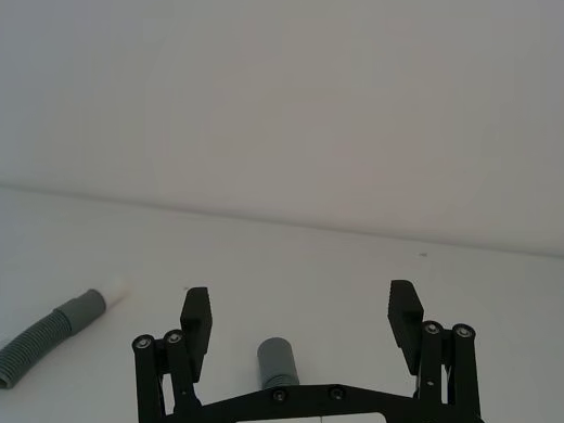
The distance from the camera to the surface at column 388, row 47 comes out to 18.7 inches.
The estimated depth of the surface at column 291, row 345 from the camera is 15.4 inches.
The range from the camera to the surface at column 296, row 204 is 23.4 inches.
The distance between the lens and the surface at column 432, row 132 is 20.4 inches.
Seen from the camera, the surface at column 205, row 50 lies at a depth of 19.9 inches.
